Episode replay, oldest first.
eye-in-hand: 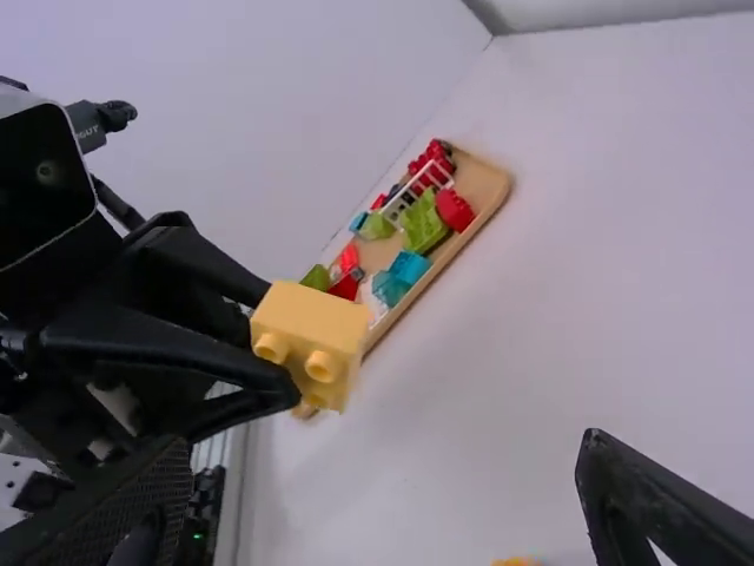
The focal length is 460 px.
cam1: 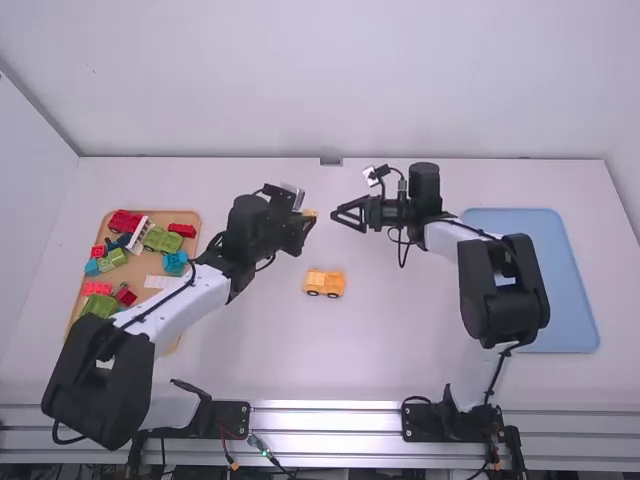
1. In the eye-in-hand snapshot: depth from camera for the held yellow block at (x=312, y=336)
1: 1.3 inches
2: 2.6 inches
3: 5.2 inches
3: 5.2 inches
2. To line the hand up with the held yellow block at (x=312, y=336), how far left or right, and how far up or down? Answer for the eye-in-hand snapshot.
0.8 inches left, 0.1 inches up
